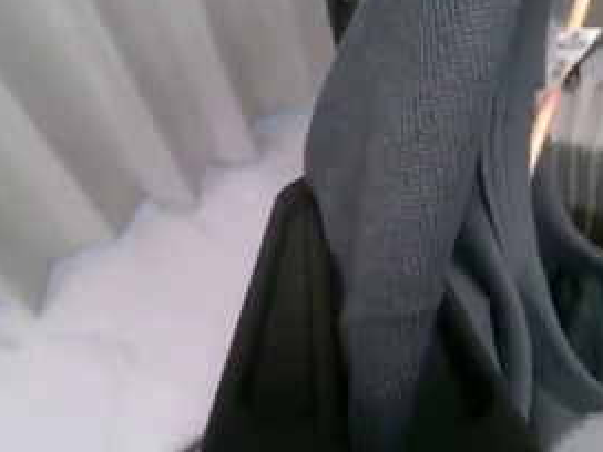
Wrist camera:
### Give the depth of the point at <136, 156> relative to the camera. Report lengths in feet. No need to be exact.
Roughly 5 feet

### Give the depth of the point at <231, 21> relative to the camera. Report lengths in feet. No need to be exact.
Roughly 5 feet

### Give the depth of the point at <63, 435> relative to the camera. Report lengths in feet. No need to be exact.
Roughly 4 feet

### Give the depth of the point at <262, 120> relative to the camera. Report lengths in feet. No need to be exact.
Roughly 6 feet

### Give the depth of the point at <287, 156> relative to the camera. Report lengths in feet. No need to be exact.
Roughly 5 feet

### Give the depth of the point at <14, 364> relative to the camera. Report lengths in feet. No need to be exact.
Roughly 5 feet

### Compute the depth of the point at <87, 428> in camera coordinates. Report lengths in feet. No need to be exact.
Roughly 4 feet

